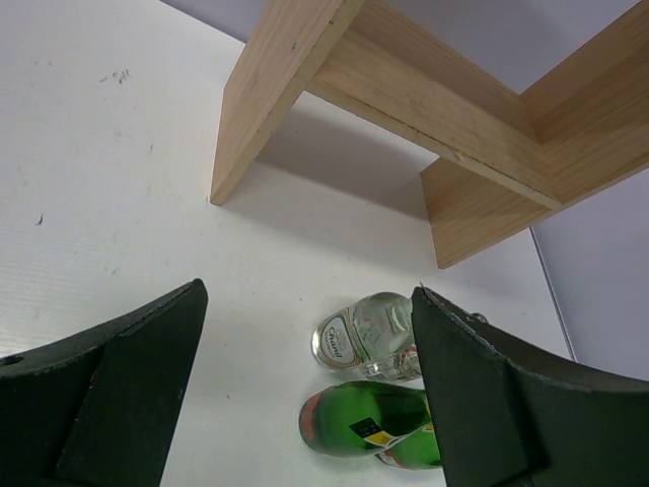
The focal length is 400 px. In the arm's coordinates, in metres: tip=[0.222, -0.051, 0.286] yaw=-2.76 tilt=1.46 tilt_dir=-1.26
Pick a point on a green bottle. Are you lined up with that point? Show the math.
Green bottle: at (359, 418)
Where the gripper would land if lowered vertically: (148, 402)
Gap right in the picture ≈ 0.153 m
Gap up in the picture ≈ -0.011 m
Picture right, in the arm's axes = (cos(yaw), sin(yaw)) = (cos(-2.76), sin(-2.76)) = (-0.928, -0.372)
Picture up, in the arm's axes = (-sin(yaw), cos(yaw)) = (0.372, -0.928)
Move = gap right × picture right + gap up × picture up = 0.153 × (-0.928, -0.372) + (-0.011) × (0.372, -0.928) = (-0.146, -0.047) m
New position = tip + move = (0.222, -0.051) + (-0.146, -0.047) = (0.076, -0.098) m
Distance to move = √((-0.146)² + (-0.047)²) = 0.153 m
Lined up (within 0.02 m)? 0.153 ≥ 0.02, so no
